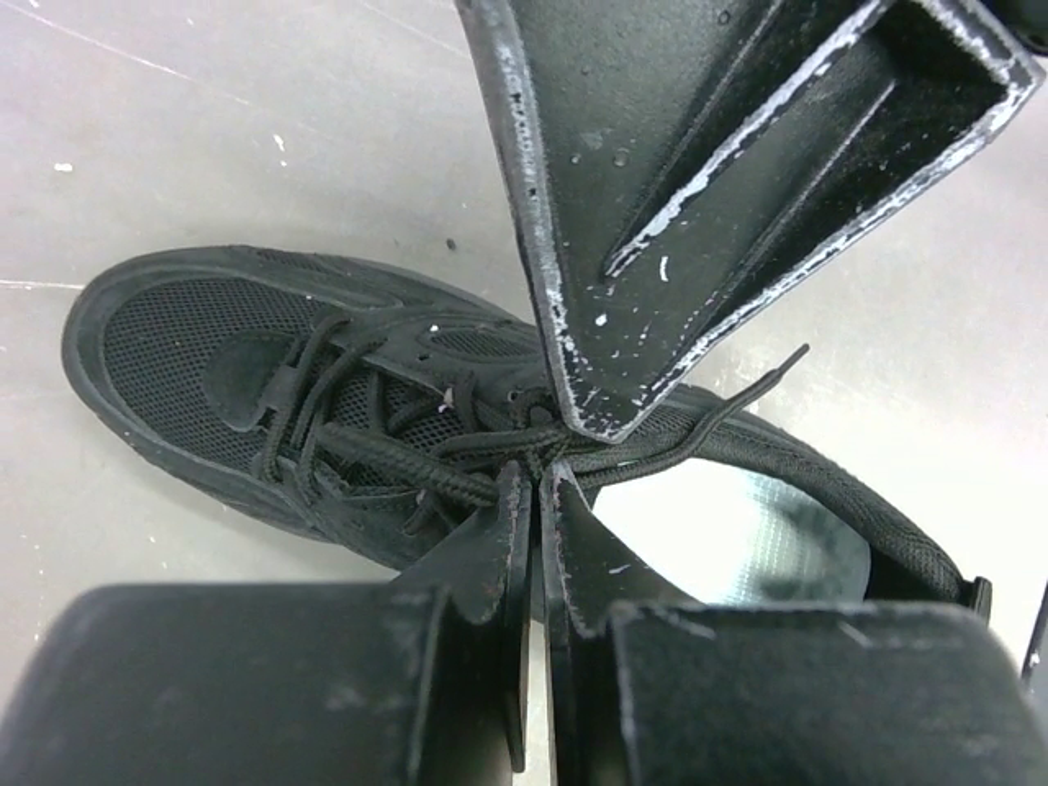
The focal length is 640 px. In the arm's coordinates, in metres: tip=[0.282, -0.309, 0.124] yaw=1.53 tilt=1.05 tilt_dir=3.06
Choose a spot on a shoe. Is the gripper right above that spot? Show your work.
Shoe: at (347, 400)
Where the gripper would land: (520, 490)
Gap right in the picture ≈ -0.049 m
Gap up in the picture ≈ 0.021 m
Picture right, in the arm's axes = (cos(yaw), sin(yaw)) = (cos(1.53), sin(1.53)) = (0.041, 0.999)
Picture up, in the arm's axes = (-sin(yaw), cos(yaw)) = (-0.999, 0.041)
Move = gap right · picture right + gap up · picture up = -0.049 · (0.041, 0.999) + 0.021 · (-0.999, 0.041) = (-0.023, -0.048) m
Goal = tip + move = (0.282, -0.309) + (-0.023, -0.048) = (0.259, -0.357) m
Length of the move = √((-0.023)² + (-0.048)²) = 0.053 m
Lined up (within 0.02 m)? 0.053 ≥ 0.02, so no
